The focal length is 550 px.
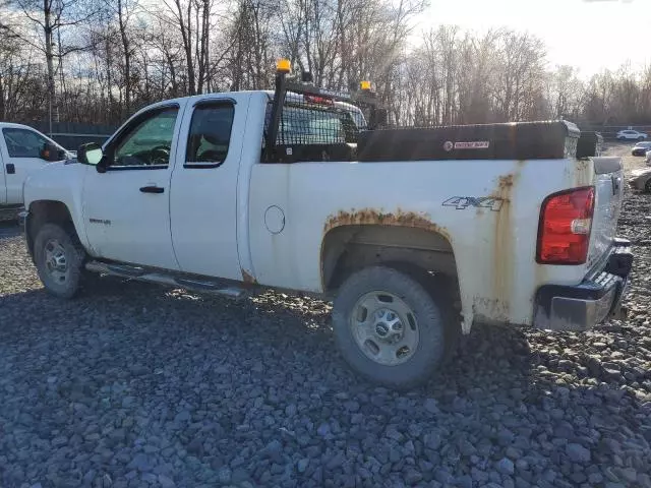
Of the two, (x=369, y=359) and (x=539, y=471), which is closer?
(x=539, y=471)

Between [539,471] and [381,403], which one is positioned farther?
[381,403]

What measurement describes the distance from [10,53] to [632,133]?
67771mm

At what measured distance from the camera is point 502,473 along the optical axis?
9.14 feet

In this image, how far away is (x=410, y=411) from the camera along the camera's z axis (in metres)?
3.43

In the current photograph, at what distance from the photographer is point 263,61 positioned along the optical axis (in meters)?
30.2

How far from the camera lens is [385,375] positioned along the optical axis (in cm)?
369

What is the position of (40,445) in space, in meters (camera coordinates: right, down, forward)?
(-1.60, 1.13, 3.07)

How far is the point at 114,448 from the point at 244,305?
2635mm

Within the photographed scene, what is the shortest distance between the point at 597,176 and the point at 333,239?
1.72 m

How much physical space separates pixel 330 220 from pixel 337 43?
1203 inches

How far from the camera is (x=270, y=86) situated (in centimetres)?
3025

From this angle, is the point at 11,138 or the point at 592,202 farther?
the point at 11,138

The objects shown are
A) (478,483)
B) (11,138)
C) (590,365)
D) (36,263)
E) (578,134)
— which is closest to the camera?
(478,483)

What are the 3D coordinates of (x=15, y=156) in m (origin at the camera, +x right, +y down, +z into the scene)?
(-5.93, -1.68, 10.45)

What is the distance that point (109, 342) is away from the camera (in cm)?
460

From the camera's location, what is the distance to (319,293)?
4.01m

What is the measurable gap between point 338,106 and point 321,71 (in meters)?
28.4

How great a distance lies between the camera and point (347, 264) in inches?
160

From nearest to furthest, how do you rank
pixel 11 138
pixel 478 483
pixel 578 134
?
pixel 478 483
pixel 578 134
pixel 11 138

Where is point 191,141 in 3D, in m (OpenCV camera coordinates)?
(-1.13, -0.86, 4.61)

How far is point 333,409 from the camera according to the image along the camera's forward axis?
3.47 m

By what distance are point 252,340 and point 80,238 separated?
2232mm
